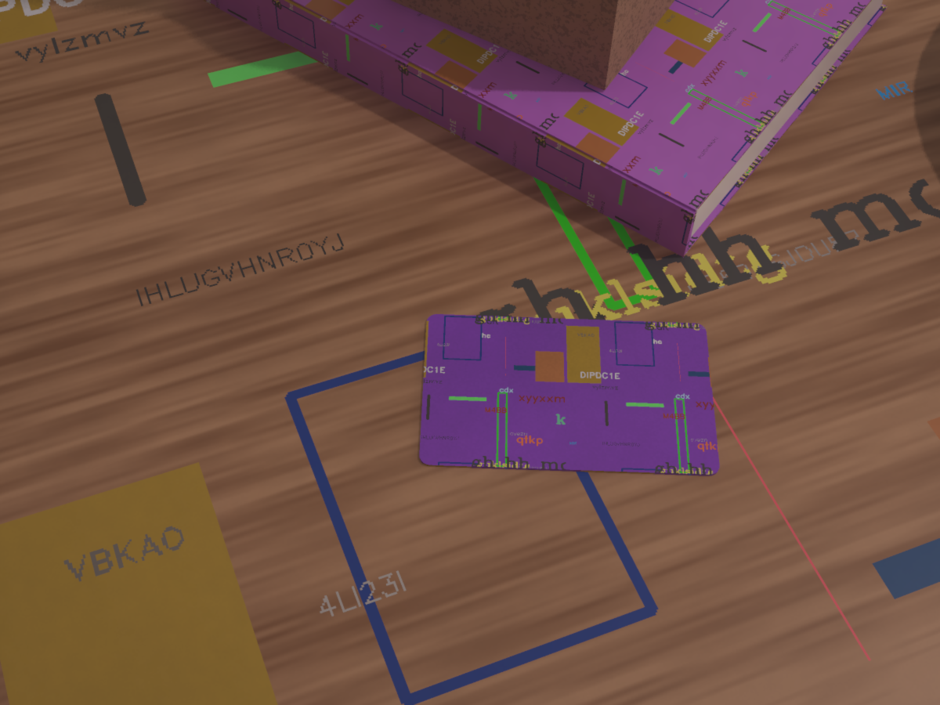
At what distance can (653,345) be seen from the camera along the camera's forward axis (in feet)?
1.340

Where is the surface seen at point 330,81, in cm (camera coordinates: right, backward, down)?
(-4.9, -47.3, -9.5)

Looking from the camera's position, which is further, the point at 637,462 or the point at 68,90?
the point at 68,90

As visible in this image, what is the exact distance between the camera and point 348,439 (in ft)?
1.269

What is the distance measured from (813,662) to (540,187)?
179 mm

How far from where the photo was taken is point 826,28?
1.521 feet

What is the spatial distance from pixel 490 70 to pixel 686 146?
0.071 metres

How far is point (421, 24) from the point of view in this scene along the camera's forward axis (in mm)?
459

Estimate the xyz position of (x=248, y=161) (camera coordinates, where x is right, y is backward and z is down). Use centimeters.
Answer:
(-7.4, -45.0, -6.4)

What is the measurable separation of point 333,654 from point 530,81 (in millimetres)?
202

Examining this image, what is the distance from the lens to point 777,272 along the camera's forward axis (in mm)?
428

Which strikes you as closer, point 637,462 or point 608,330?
point 637,462

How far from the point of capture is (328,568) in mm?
363

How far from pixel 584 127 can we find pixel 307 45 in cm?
11.0

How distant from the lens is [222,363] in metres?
0.401

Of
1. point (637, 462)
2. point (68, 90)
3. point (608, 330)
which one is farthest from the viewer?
point (68, 90)

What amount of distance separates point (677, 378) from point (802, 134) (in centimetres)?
11.7

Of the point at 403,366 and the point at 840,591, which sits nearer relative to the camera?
the point at 840,591

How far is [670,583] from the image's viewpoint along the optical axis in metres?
0.363

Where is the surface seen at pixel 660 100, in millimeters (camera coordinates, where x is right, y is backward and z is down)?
(63, -441, -83)

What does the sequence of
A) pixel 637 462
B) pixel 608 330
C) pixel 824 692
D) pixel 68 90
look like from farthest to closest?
pixel 68 90 → pixel 608 330 → pixel 637 462 → pixel 824 692

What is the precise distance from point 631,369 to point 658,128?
0.276 ft

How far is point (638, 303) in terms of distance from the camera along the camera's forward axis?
0.419 meters
